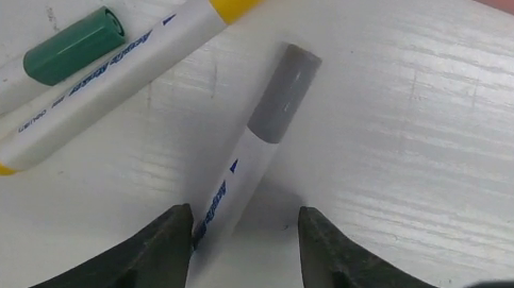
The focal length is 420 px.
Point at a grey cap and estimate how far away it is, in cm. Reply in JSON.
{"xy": [298, 65], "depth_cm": 13.2}
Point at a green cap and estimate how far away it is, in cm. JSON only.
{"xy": [93, 36], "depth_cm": 12.3}
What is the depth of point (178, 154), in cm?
14.4
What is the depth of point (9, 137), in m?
0.139
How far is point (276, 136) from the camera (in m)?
0.140
